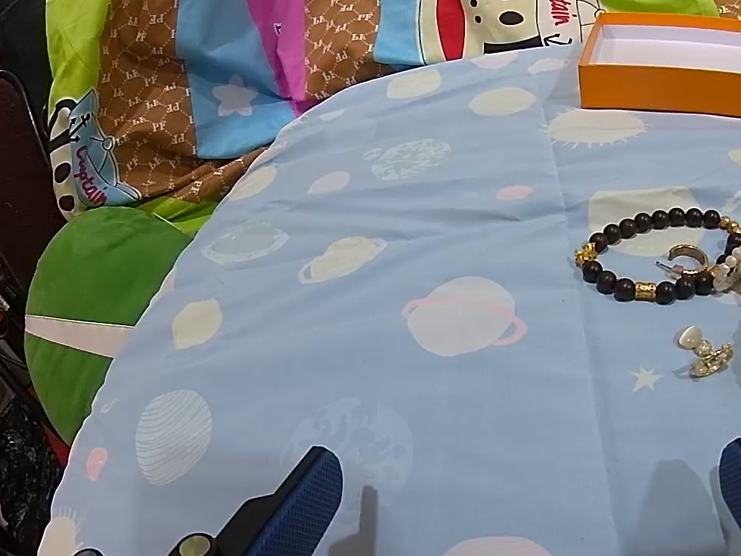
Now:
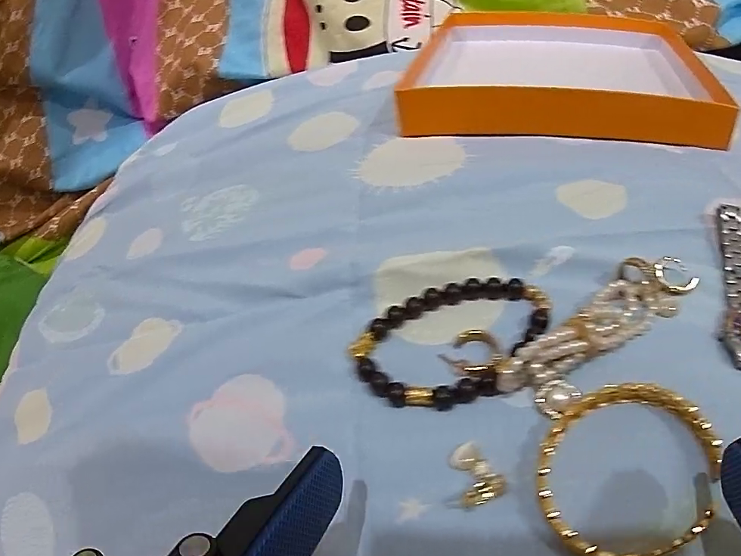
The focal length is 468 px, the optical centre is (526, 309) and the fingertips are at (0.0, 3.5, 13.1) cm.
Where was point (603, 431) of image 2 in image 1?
out of view
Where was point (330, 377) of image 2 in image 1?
[555, 279]
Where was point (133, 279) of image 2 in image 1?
[319, 210]
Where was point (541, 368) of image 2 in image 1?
out of view
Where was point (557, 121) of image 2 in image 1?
[718, 101]
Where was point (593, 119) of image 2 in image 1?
out of view
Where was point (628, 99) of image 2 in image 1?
out of view
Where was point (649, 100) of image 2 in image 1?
out of view
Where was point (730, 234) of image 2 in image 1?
out of view
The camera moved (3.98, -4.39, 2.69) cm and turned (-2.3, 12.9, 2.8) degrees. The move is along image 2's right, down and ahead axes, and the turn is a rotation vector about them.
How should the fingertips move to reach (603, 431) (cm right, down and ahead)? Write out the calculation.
Match in image 1: out of view, so can't triangulate
Depth ≈ 14.4 cm
Right of the camera ≈ 2.5 cm
Down from the camera ≈ 3.9 cm
From the fingertips = (right, down, depth) - fingertips = (2.5, 3.9, 14.4) - (0.0, 3.5, 13.1) = (2.5, 0.4, 1.3) cm
If I closed now, would that point be between the fingertips? maybe
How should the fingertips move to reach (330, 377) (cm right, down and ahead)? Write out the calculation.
Match in image 1: (555, 279)
Lens distortion: too large to triangulate
Depth ≈ 15.7 cm
Right of the camera ≈ -7.1 cm
Down from the camera ≈ 2.5 cm
From the fingertips = (right, down, depth) - fingertips = (-7.1, 2.5, 15.7) - (0.0, 3.5, 13.1) = (-7.1, -1.0, 2.6) cm
If I closed now, would that point be between the fingertips? no
